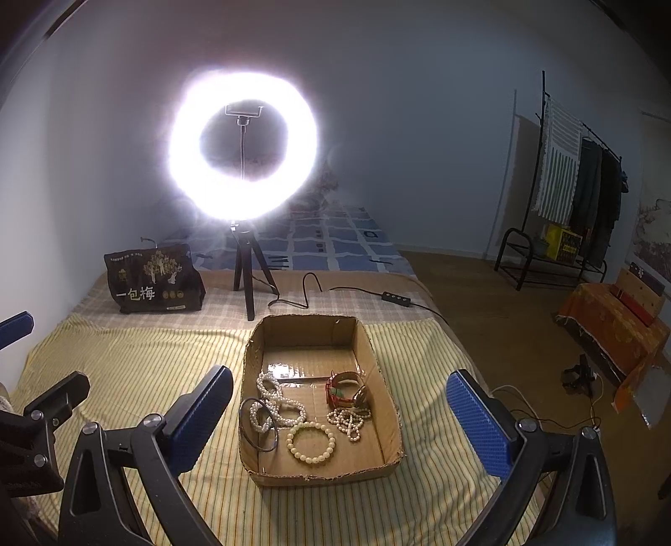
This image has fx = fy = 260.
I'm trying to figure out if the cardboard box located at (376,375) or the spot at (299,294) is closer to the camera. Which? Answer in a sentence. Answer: Between the cardboard box located at (376,375) and the spot at (299,294), the one more in the foreground is the cardboard box located at (376,375).
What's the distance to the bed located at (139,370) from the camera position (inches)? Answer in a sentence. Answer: The camera sees the bed located at (139,370) at a depth of 13.3 inches.
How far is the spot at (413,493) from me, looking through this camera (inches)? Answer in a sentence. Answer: The spot at (413,493) lies at roughly 8.9 inches from the camera.
